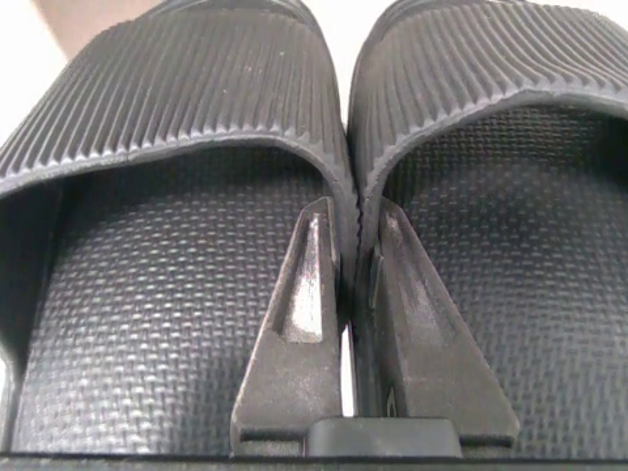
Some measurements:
From the camera, how far is pixel x=444, y=183? (Unit: m) Tell me briefly. 0.157 meters, roughly.
From the camera, how far is pixel x=165, y=229? (Unit: m) Tell me briefly. 0.158 meters, roughly.
From the camera, how far is pixel x=597, y=190? (Unit: m) Tell me briefly. 0.157 meters, roughly.
From the camera, how far is pixel x=88, y=203? (Unit: m) Tell me briefly. 0.161 meters, roughly.
From the camera, how far is pixel x=540, y=145? (Unit: m) Tell me briefly. 0.163 meters, roughly.
